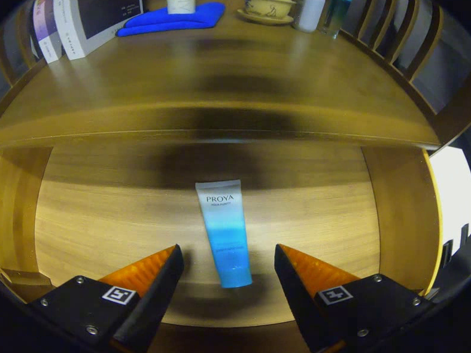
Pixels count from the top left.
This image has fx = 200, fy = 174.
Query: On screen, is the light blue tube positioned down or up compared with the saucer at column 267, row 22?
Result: down
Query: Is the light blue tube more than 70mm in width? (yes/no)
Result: no
